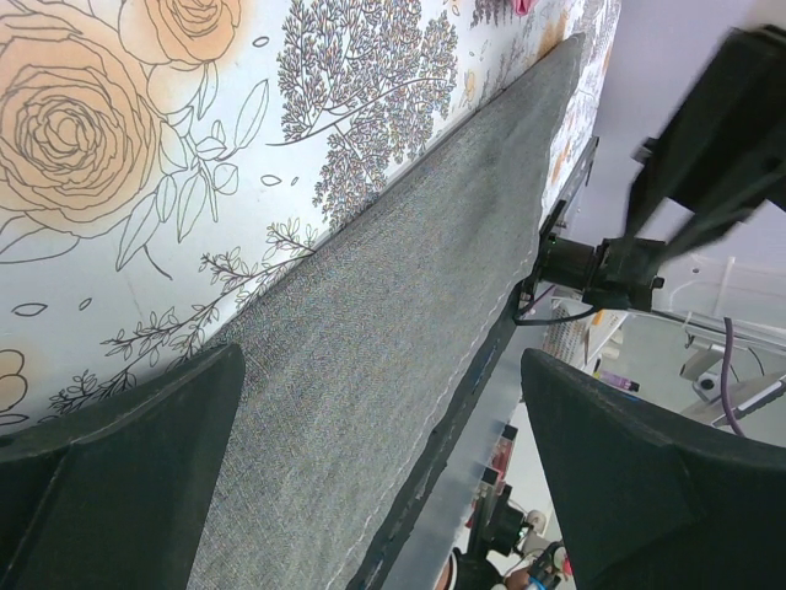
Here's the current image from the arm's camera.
Depth to the grey cloth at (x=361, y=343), please. Report lengths in centimeters.

23.4

How much left-right adjustment before the fingers are lined up with the grey cloth in centimeters? Positive means right.

-0.9

